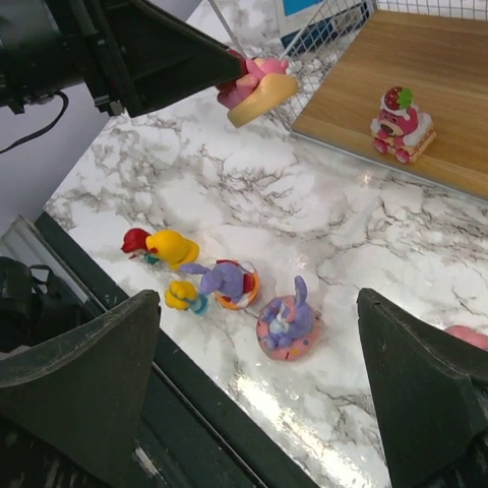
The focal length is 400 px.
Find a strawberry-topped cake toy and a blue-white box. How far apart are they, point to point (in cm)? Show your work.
Strawberry-topped cake toy: pixel (403, 129), depth ≈ 36.1 cm
Blue-white box: pixel (344, 17), depth ≈ 50.3 cm
Difference across the image ≈ 18.7 cm
Depth difference = 50.3 − 36.1 = 14.2 cm
Straight-line distance = √(difference across the image² + depth difference²) = √(18.7² + 14.2²) = 23.5 cm
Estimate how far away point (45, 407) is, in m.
0.074
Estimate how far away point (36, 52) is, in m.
0.233
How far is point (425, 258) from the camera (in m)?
0.360
